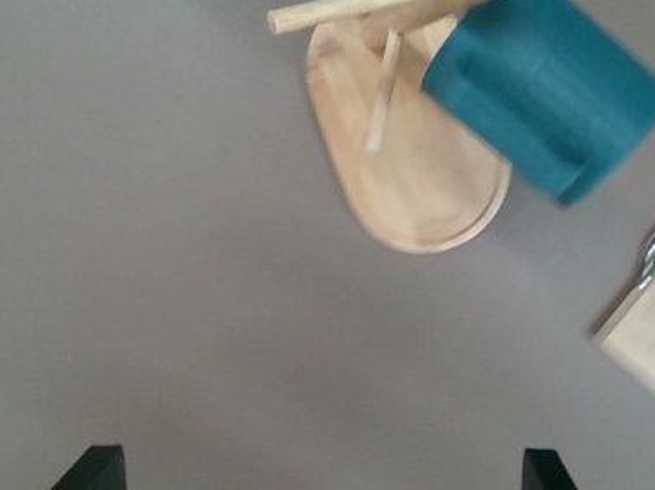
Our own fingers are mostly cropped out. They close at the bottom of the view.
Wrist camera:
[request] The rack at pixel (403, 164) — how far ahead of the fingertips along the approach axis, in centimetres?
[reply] 39.0cm.
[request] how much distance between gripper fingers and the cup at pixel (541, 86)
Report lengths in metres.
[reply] 0.207m.
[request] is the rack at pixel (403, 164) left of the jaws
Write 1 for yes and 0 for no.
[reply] 0
